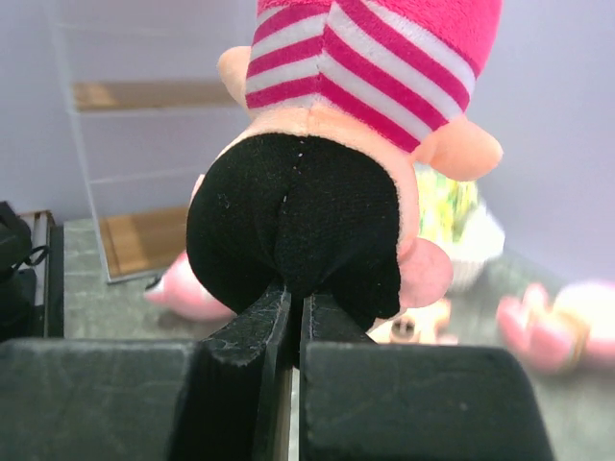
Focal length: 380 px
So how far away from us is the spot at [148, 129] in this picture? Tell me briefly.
Close to 675 millimeters.

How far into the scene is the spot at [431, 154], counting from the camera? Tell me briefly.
147 millimeters, roughly.

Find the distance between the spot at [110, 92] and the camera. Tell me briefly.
Roughly 507 millimeters from the viewpoint.

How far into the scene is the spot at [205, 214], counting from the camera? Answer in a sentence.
It's roughly 133 millimeters from the lens.

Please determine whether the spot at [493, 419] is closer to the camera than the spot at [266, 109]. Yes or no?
Yes

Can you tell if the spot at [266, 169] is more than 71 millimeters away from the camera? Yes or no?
Yes

